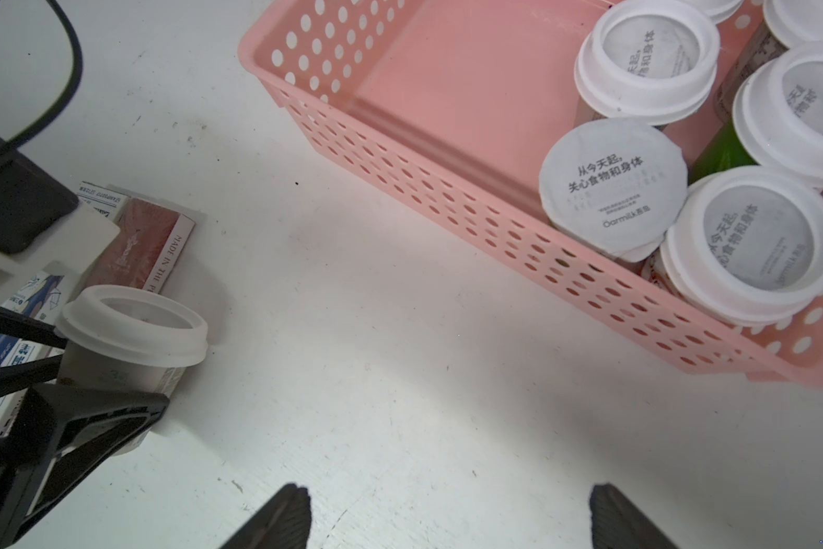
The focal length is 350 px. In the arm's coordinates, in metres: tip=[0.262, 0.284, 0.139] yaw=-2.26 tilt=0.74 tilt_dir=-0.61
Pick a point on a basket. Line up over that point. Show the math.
Basket: pixel (422, 86)
Spot straight below the gripper: (457, 451)
Offset right in the picture ≈ -0.027 m
Offset up in the picture ≈ 0.263 m
Picture right, in the arm's axes = (cos(yaw), sin(yaw)) = (cos(-2.26), sin(-2.26)) = (-0.636, -0.772)
Picture up, in the arm's axes = (-sin(yaw), cos(yaw)) = (0.772, -0.636)
Move = offset right · picture right + offset up · picture up = -0.027 · (-0.636, -0.772) + 0.263 · (0.772, -0.636) = (0.220, -0.146) m
New position = tip + move = (0.262, 0.284) + (0.220, -0.146) = (0.482, 0.138) m
Length of the move = √(0.220² + (-0.146)²) = 0.264 m
Lined up before the move (within 0.02 m)? 0.264 ≥ 0.02, so no
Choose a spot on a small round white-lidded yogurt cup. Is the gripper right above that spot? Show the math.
Small round white-lidded yogurt cup: pixel (750, 251)
Spot straight below the gripper: (457, 451)
Offset right in the picture ≈ 0.141 m
Offset up in the picture ≈ 0.092 m
Picture right, in the arm's axes = (cos(yaw), sin(yaw)) = (cos(-2.26), sin(-2.26)) = (-0.636, -0.772)
Picture up, in the arm's axes = (-sin(yaw), cos(yaw)) = (0.772, -0.636)
Move = offset right · picture right + offset up · picture up = 0.141 · (-0.636, -0.772) + 0.092 · (0.772, -0.636) = (-0.019, -0.167) m
New position = tip + move = (0.262, 0.284) + (-0.019, -0.167) = (0.243, 0.117) m
Length of the move = √((-0.019)² + (-0.167)²) = 0.168 m
Lined up (within 0.02 m)? 0.168 ≥ 0.02, so no
